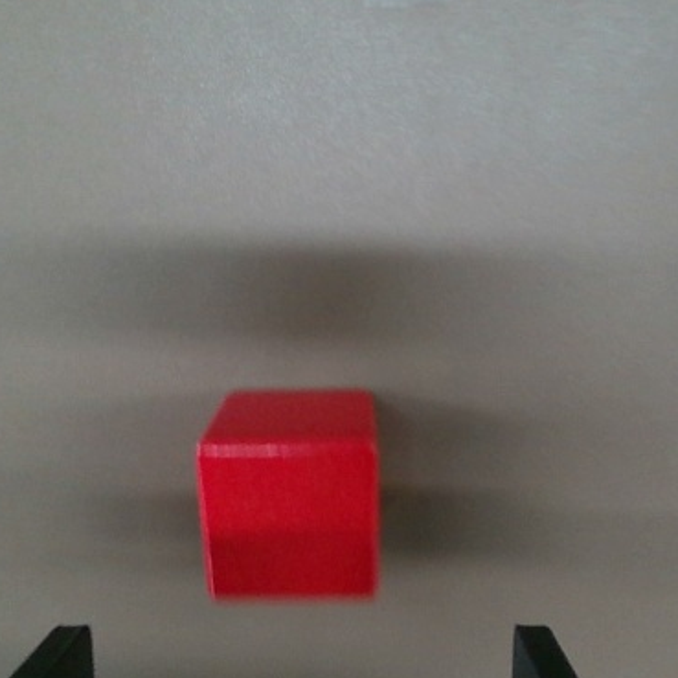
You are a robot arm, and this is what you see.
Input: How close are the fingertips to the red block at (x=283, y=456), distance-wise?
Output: 0.052 meters
